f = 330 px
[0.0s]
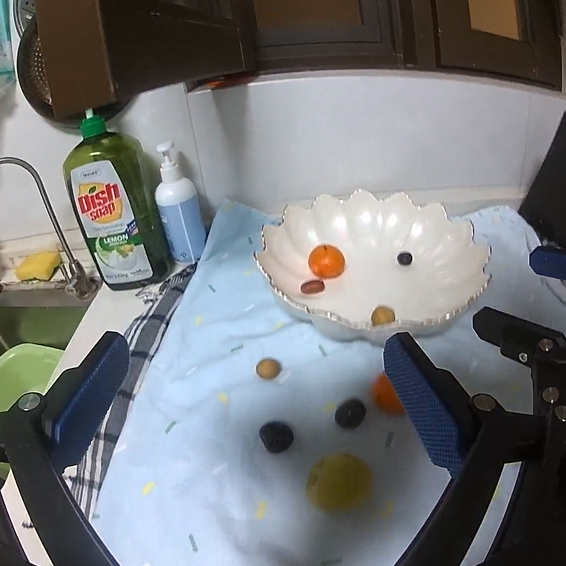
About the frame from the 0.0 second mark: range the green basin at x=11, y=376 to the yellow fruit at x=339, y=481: 66.9 centimeters
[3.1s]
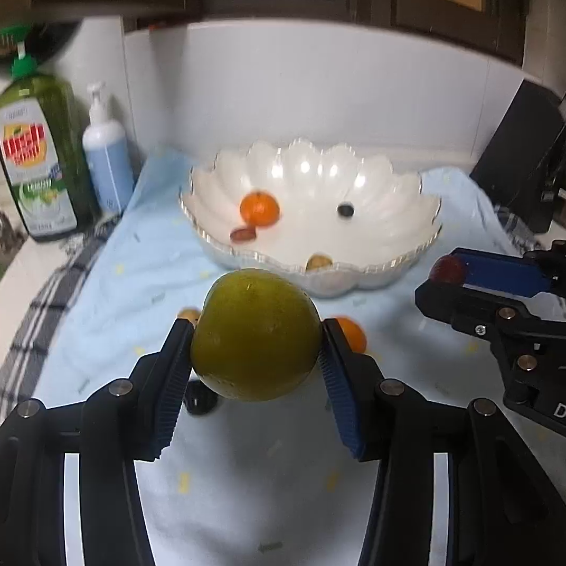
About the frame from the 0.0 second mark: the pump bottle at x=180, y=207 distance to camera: 43.5 centimeters
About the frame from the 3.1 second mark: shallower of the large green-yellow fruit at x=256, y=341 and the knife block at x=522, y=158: The large green-yellow fruit
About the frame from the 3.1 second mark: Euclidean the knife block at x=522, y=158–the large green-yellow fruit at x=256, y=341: 51.3 centimeters
